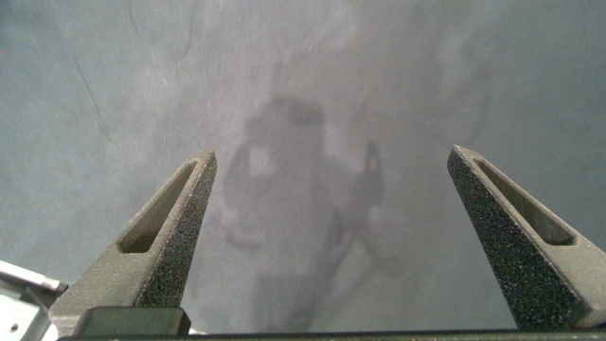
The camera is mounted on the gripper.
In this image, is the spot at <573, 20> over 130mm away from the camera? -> Yep.
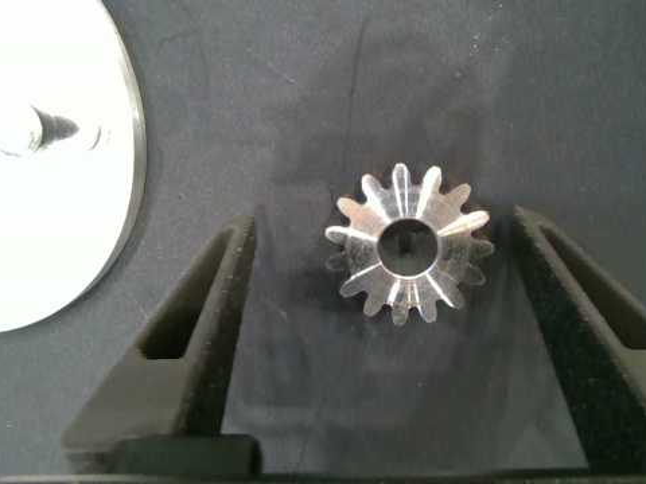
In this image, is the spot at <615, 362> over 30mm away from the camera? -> Yep.
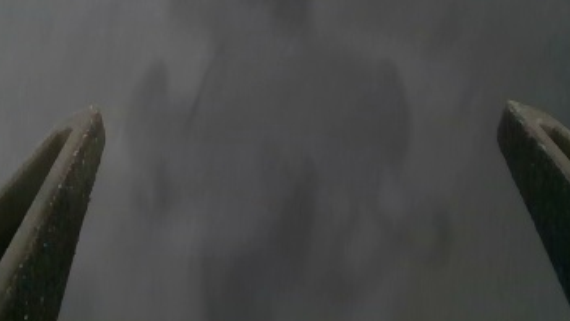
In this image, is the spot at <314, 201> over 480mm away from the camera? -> Nope.
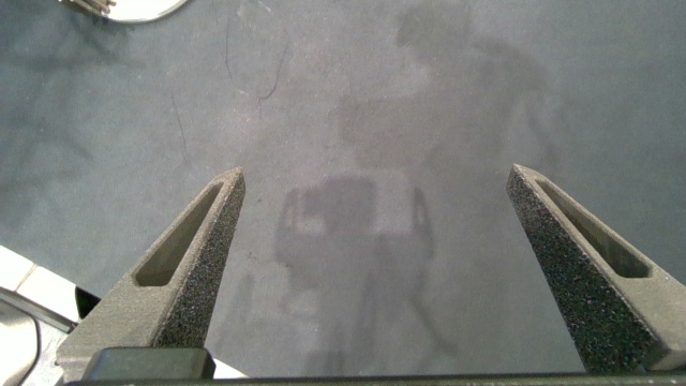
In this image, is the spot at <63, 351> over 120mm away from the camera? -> Nope.
